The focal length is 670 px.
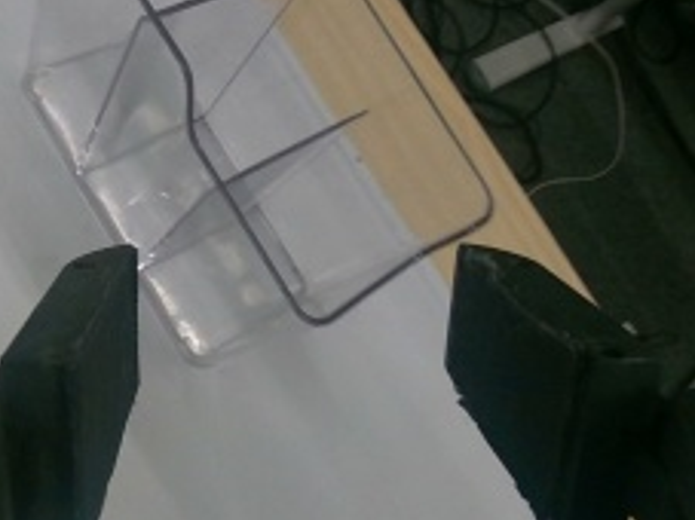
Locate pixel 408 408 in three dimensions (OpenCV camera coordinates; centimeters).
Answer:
(2.3, 5.9, 27.2)

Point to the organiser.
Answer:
(231, 197)

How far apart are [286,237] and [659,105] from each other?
1562 mm

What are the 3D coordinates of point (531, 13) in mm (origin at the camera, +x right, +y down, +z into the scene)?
(383, -528, 1502)

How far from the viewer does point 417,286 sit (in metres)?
0.29

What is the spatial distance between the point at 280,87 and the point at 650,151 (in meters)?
1.45

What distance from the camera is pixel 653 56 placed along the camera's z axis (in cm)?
162.9

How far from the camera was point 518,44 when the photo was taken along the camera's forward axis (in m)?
1.41

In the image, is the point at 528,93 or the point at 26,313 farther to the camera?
the point at 528,93

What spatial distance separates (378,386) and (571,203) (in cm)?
121.8

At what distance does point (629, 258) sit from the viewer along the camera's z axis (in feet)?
4.71

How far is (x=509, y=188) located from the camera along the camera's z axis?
1.188 ft

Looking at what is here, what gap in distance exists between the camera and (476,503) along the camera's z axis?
276 millimetres

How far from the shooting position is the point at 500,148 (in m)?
1.34

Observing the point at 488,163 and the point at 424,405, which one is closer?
the point at 424,405

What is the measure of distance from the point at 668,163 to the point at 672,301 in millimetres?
318

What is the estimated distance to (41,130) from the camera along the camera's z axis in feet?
0.73

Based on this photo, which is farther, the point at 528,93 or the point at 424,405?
the point at 528,93
